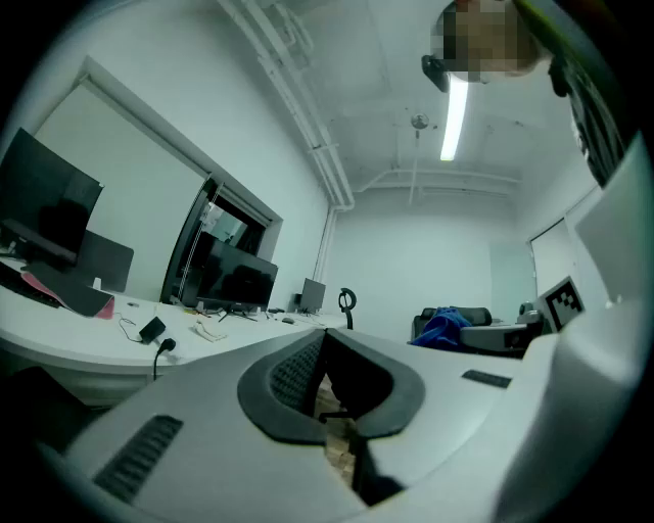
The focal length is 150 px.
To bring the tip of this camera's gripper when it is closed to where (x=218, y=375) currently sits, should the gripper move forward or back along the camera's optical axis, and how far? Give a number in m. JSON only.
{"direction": "back", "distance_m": 0.062}

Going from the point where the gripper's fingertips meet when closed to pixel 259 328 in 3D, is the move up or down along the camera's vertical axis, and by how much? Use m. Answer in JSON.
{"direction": "down", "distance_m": 0.411}

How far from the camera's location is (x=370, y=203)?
292.1 cm

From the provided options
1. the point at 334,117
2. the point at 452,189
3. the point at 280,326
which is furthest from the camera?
the point at 452,189

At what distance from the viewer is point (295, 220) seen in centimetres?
189.1

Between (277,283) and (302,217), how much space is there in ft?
3.105

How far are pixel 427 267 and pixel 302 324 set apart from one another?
2.127 m

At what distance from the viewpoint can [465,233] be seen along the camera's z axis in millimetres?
2144

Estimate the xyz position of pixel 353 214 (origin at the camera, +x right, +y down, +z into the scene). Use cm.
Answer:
(55.3, -85.1, 297.3)

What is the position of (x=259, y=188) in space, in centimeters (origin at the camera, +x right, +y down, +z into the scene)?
(-61.0, -63.0, 128.9)

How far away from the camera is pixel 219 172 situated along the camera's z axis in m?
0.971

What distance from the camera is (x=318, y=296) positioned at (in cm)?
215.1

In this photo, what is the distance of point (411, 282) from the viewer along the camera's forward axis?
226.7 cm

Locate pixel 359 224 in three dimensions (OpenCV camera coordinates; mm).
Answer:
(646, -620, 2857)

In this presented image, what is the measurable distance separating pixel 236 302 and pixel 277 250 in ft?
2.605

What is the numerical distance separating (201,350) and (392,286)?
247.8 cm

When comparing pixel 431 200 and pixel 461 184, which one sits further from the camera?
pixel 431 200

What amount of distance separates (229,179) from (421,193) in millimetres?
2896

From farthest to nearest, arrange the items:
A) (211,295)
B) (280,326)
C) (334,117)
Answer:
1. (334,117)
2. (280,326)
3. (211,295)

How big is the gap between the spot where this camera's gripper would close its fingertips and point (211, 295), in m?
0.942

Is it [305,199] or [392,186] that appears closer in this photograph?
[305,199]

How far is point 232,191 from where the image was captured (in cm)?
120.3

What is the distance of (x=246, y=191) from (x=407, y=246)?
8.080 feet

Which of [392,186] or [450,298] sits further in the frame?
[392,186]

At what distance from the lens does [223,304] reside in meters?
0.955

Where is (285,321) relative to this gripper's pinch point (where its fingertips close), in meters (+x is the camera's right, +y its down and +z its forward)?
(-0.352, 0.510, 1.148)

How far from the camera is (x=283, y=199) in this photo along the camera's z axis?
1.634 m
